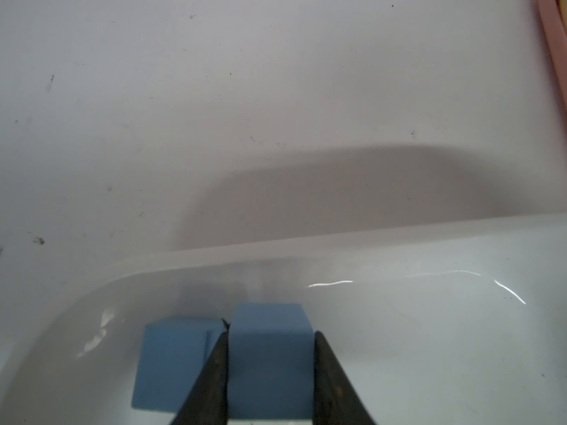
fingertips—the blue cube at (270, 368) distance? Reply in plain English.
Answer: I estimate 0.014m.
